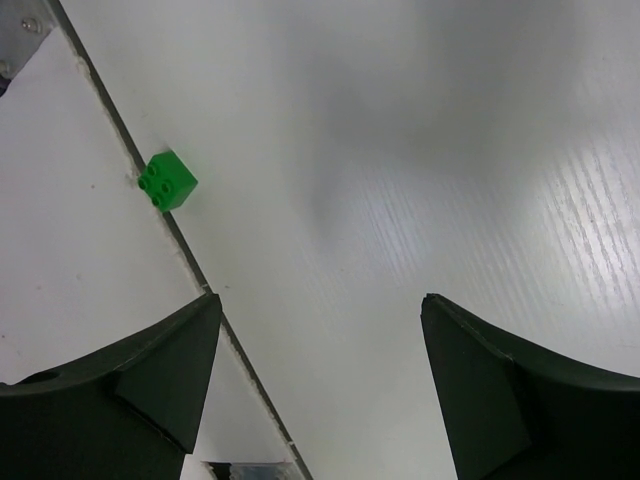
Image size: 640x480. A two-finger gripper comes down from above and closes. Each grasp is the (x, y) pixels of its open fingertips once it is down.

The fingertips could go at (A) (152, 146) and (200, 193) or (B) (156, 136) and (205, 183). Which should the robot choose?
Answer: A

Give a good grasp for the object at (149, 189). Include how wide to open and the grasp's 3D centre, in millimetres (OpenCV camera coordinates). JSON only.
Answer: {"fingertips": [[144, 155], [191, 209]], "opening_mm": 55, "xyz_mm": [-120, -47, 296]}

